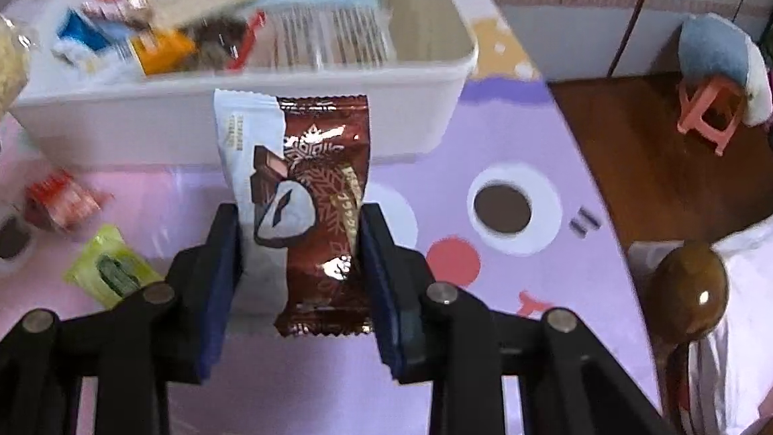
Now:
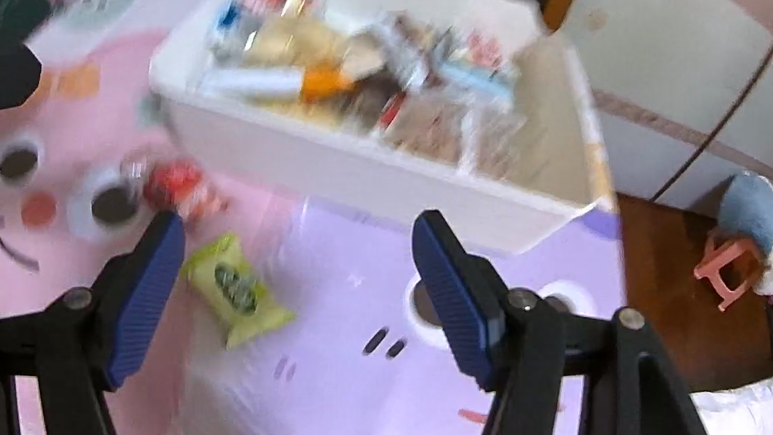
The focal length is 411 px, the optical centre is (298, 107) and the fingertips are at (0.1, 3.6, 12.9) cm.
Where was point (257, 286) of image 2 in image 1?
[139, 267]
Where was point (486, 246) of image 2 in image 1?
[390, 153]
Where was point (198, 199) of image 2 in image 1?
[69, 204]
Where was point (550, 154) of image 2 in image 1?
[431, 35]
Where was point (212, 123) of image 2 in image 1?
[56, 119]
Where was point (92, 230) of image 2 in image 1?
out of view
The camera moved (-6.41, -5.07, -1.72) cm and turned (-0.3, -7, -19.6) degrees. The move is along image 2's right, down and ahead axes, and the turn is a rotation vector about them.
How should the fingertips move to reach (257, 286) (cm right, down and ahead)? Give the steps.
Match in image 1: (139, 267)
Lens distortion: too large to triangulate
Depth ≈ 23.8 cm
Right of the camera ≈ -2.5 cm
Down from the camera ≈ 11.1 cm
From the fingertips = (right, down, depth) - fingertips = (-2.5, 11.1, 23.8) - (0.1, 3.6, 12.9) = (-2.6, 7.5, 10.9) cm
Would closing now pinch that exact spot? no
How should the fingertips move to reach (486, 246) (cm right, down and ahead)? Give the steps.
Match in image 1: (390, 153)
Lens distortion: too large to triangulate
Depth ≈ 26.7 cm
Right of the camera ≈ 13.8 cm
Down from the camera ≈ 10.1 cm
From the fingertips = (right, down, depth) - fingertips = (13.8, 10.1, 26.7) - (0.1, 3.6, 12.9) = (13.7, 6.5, 13.8) cm
Would closing now pinch that exact spot? no
